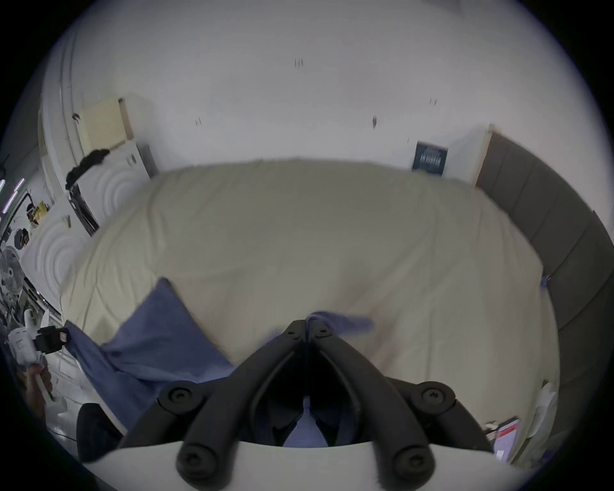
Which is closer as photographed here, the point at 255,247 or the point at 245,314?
the point at 245,314

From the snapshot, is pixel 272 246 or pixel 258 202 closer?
pixel 272 246

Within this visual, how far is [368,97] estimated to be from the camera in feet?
1.975

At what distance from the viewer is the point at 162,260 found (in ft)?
1.264

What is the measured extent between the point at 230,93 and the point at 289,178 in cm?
64.3

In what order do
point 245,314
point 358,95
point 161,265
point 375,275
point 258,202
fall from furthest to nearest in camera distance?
point 358,95 > point 258,202 > point 161,265 > point 375,275 > point 245,314

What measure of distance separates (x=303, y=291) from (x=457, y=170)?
1014 mm

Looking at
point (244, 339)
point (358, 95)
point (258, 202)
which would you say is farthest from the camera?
point (358, 95)

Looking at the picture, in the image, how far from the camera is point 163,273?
0.355 metres

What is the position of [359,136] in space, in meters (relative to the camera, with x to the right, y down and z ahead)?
(0.253, -0.524, 0.746)

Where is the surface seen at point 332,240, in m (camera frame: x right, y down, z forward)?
(0.056, -0.011, 0.401)

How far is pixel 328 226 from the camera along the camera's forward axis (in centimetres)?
43.7

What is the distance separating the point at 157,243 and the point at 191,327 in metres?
0.338

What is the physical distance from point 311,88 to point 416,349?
3.209 ft

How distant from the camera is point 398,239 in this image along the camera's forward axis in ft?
1.273

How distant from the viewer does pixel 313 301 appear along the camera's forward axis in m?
0.303

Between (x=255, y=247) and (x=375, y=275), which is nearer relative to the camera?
(x=375, y=275)

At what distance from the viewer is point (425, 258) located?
0.343 meters

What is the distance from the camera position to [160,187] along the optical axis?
76.7 cm

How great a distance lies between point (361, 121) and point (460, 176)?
61.6 cm

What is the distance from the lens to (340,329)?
26.0 cm

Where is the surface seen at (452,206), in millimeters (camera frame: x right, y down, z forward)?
(485, -132, 472)

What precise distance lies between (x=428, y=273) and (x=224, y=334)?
1.325ft
